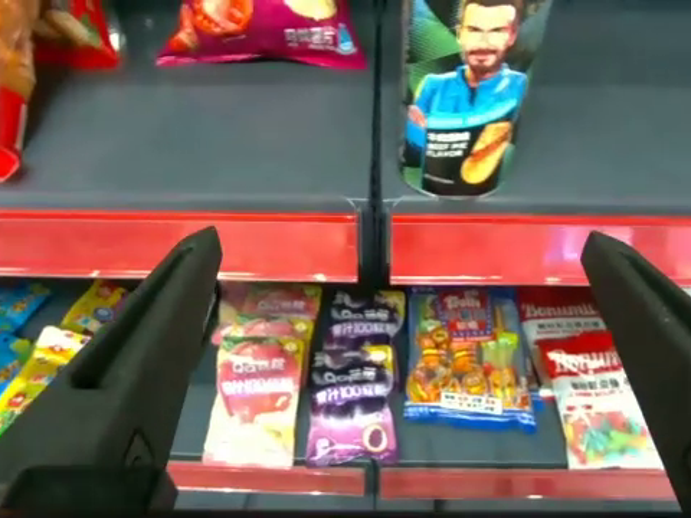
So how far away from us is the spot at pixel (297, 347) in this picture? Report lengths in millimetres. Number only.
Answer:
638
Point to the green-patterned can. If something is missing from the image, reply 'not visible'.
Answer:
(464, 94)
